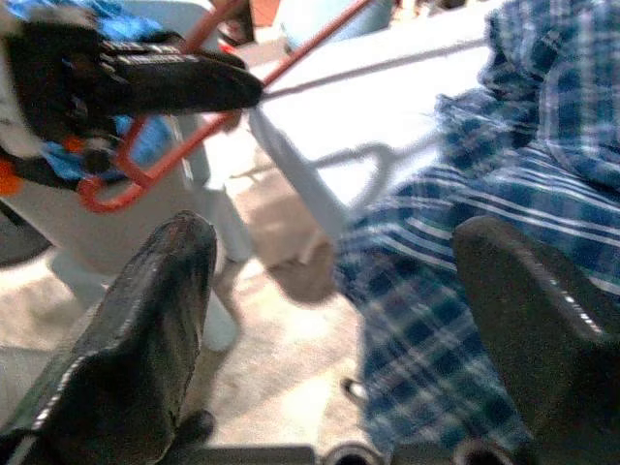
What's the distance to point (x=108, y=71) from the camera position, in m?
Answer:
0.20 meters.
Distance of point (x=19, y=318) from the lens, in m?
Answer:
1.04 meters.
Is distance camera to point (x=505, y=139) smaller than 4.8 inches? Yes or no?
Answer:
No.
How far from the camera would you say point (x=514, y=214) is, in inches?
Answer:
7 inches.
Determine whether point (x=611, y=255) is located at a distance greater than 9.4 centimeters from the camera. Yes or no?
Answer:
Yes.
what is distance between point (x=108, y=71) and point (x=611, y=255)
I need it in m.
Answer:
0.24 meters.
